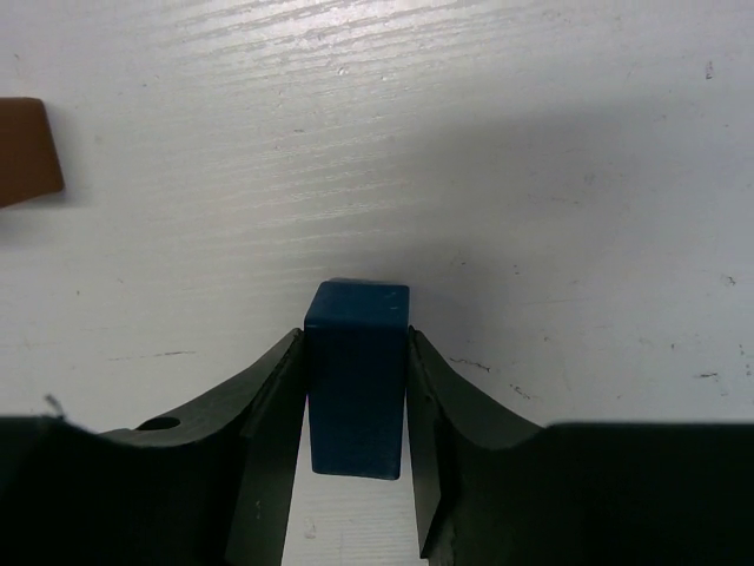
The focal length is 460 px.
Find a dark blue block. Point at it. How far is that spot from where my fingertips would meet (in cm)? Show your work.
Where the fingertips would meet: pixel (357, 341), depth ≈ 14.9 cm
Dark blue block: pixel (357, 318), depth ≈ 13.4 cm
Ahead = object depth - fingertip depth = 13.4 - 14.9 = -1.5 cm
Right of the fingertips ≈ 0.1 cm
Down from the fingertips ≈ -0.8 cm
Straight-line distance = sqrt(ahead^2 + right^2 + down^2) = sqrt((-1.5)^2 + 0.1^2 + (-0.8)^2) = 1.7 cm
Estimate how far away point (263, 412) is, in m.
0.087
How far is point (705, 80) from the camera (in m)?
0.127
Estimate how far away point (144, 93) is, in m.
0.141
